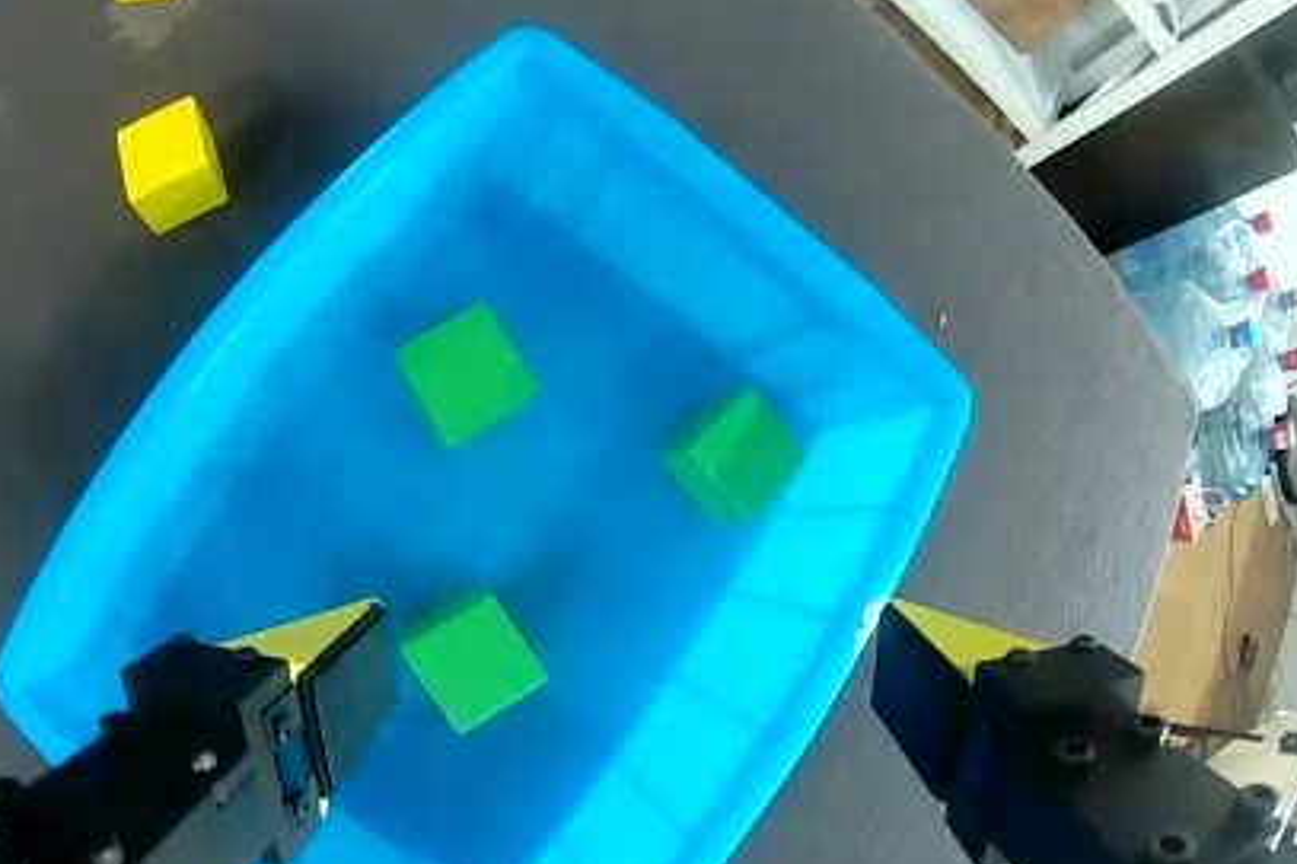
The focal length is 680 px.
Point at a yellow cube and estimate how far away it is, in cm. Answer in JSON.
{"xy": [173, 176], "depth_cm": 16.2}
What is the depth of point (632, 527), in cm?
20.8
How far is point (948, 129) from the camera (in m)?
0.301
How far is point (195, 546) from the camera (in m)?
0.162
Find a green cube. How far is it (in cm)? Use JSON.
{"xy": [463, 368], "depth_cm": 17.3}
